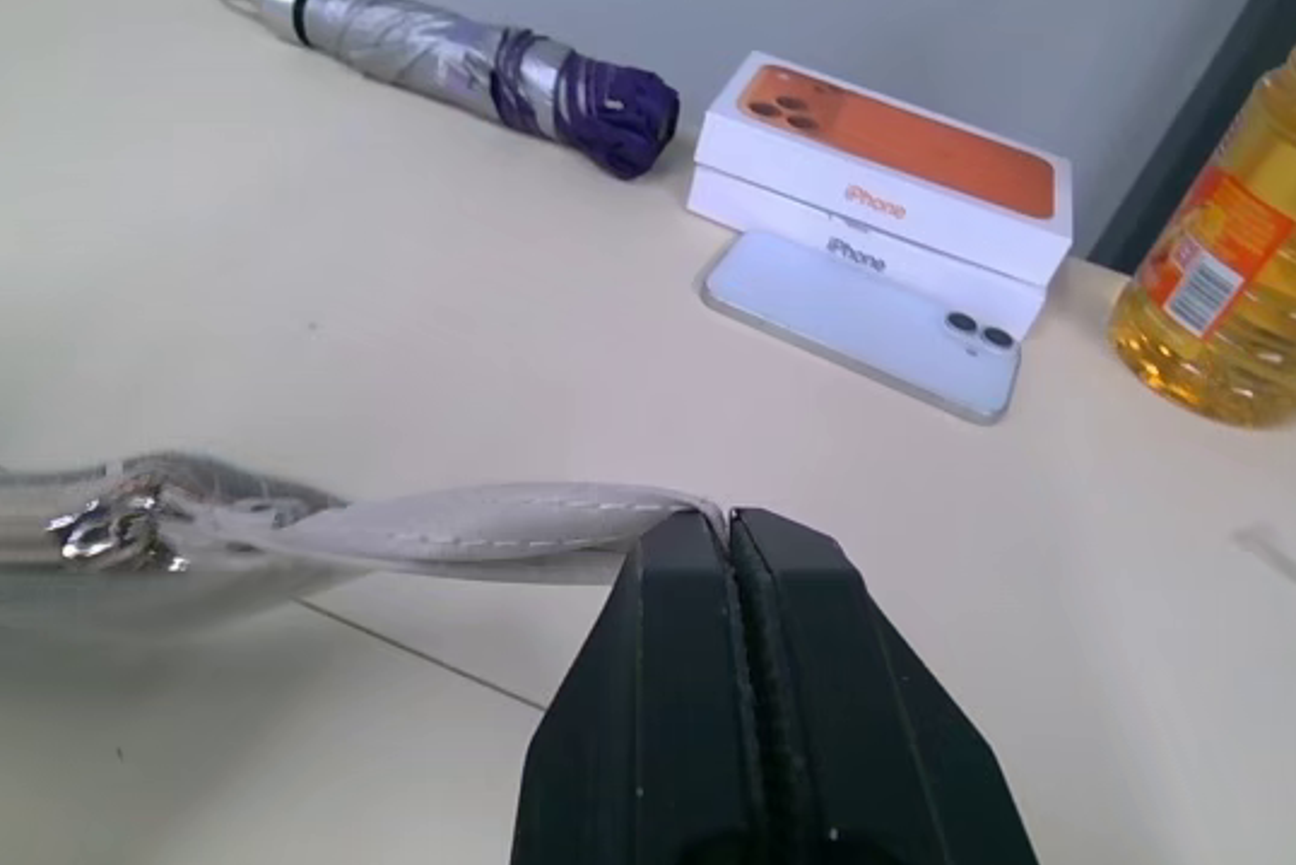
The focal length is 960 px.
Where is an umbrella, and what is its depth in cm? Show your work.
Location: (444, 46)
Endpoints: (430, 98), (463, 17)
Size in pixels = √((463 - 430)² + (98 - 17)²) = 87 px
Physical size ≈ 4.6 cm
Depth = focal length · physical size / size in pixels = 960 · 4.6 / 87 = 50.8 cm
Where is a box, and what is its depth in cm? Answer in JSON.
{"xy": [892, 160], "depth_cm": 47.2}
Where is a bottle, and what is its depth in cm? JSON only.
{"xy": [1275, 232], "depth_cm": 40.9}
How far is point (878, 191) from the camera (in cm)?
46.5
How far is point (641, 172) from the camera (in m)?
0.521
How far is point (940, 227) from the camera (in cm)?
46.5
